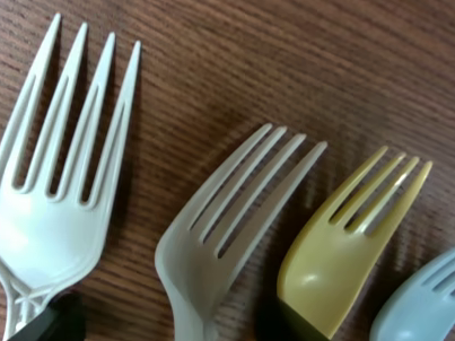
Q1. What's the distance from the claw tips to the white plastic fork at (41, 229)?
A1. approx. 3.9 cm

